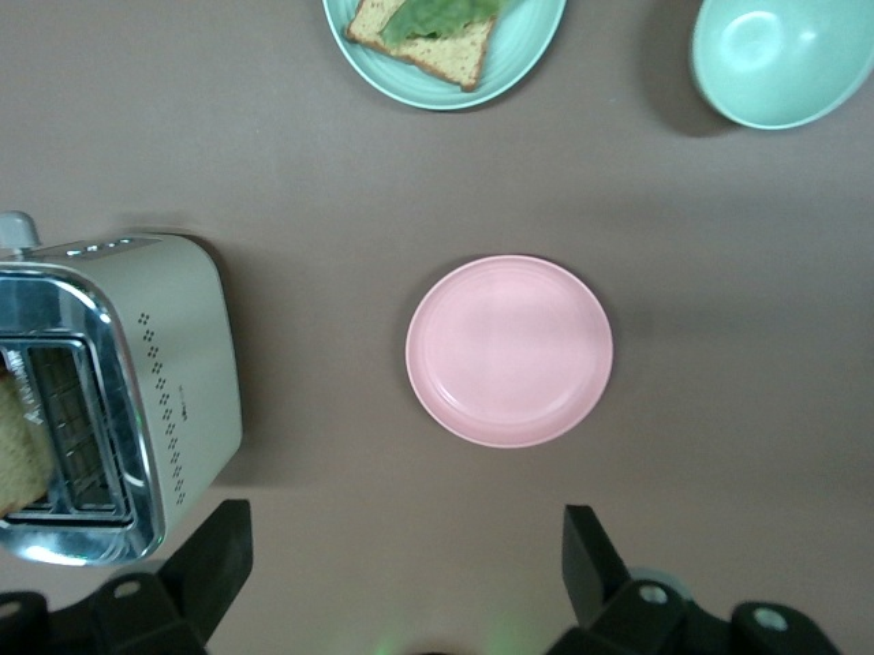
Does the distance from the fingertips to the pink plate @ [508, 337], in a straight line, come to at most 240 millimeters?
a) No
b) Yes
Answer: a)
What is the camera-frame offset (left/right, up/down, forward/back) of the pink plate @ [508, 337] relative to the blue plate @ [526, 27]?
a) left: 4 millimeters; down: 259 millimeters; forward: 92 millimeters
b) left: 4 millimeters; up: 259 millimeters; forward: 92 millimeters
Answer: a)
